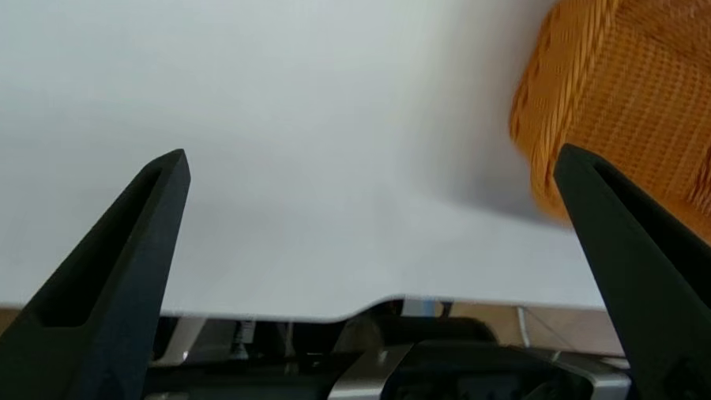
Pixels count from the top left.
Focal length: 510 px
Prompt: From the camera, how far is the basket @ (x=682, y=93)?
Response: The basket @ (x=682, y=93) sits 465 millimeters from the camera.

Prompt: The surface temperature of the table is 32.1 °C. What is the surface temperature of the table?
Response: The surface temperature of the table is 32.1 °C.

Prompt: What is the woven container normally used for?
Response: It is normally used for holding or carrying things such as bread, fruit or small household items.

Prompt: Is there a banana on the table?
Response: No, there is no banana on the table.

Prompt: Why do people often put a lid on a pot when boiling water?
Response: A lid keeps the heat in, so the water boils faster.

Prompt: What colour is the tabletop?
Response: The tabletop is white.

